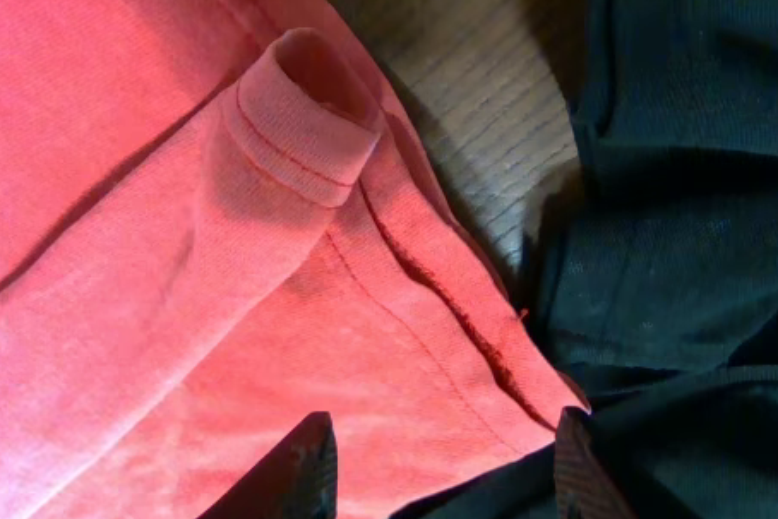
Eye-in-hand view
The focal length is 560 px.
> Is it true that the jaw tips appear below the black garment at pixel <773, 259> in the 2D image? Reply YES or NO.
YES
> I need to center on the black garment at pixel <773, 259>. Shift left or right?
right
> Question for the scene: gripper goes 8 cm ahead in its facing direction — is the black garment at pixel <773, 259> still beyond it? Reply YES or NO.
NO
